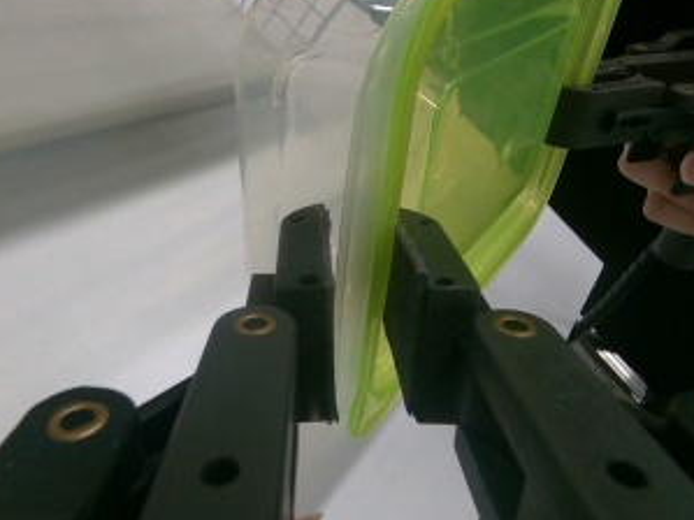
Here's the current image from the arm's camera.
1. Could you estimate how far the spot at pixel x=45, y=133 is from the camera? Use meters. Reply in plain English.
The distance from the camera to the spot at pixel x=45, y=133 is 0.244 m.
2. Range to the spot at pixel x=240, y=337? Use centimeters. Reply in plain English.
The distance between the lens and the spot at pixel x=240, y=337 is 7.3 cm.
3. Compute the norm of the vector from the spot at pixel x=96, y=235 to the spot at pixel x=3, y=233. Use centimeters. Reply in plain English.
The spot at pixel x=3, y=233 lies at a distance from the spot at pixel x=96, y=235 of about 3.9 cm.
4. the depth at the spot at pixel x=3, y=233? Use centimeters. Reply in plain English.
From where the picture was taken, the spot at pixel x=3, y=233 is about 21.5 cm away.
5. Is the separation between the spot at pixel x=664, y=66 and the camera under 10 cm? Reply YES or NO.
NO
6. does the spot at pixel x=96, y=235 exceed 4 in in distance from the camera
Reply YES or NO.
YES
